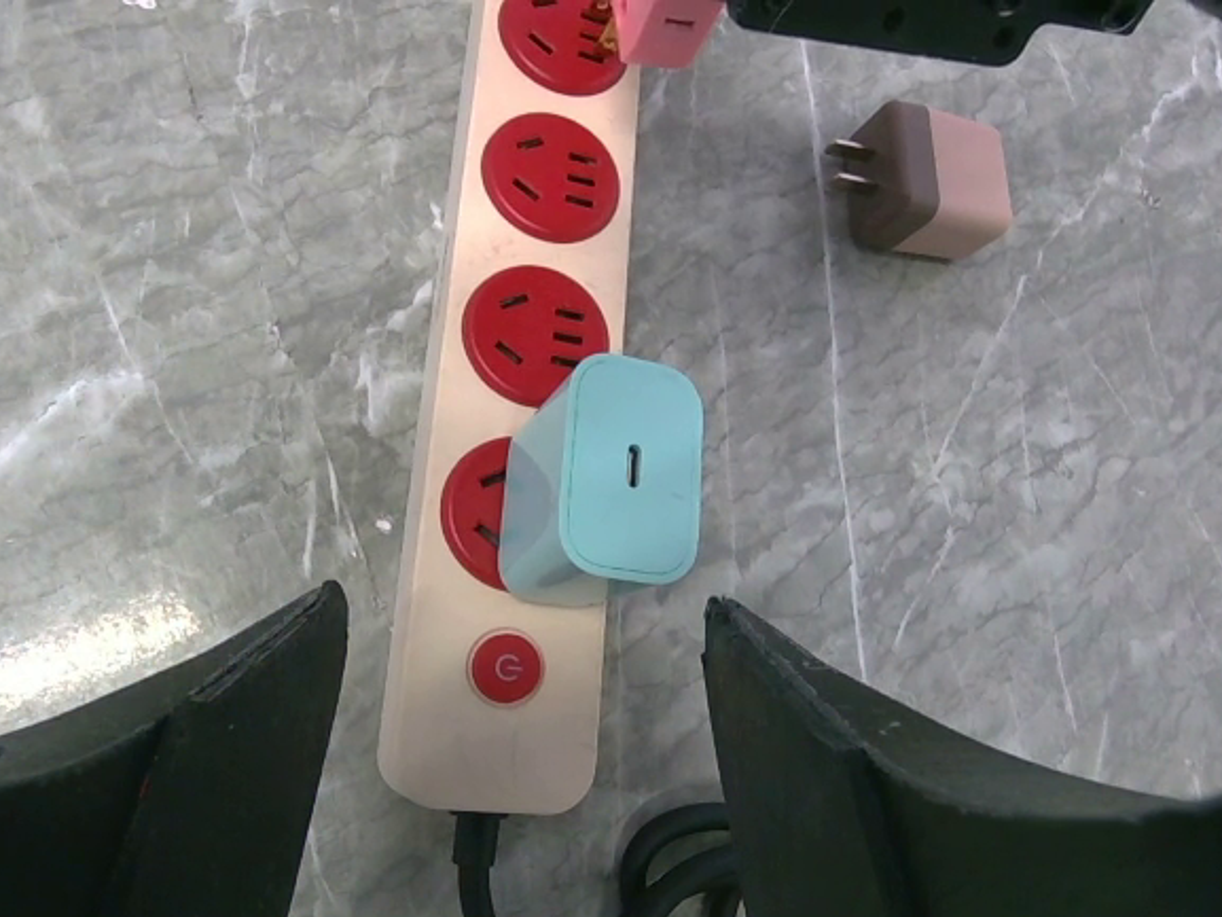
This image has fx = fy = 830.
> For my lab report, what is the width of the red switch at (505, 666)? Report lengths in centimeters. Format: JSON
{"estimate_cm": 1.6}
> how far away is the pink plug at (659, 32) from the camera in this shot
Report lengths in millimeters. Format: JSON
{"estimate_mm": 182}
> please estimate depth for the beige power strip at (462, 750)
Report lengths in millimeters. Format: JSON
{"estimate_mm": 180}
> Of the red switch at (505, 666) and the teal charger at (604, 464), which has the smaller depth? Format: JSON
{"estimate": "teal charger"}
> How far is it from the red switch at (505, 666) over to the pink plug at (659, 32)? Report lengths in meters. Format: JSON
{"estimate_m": 0.144}
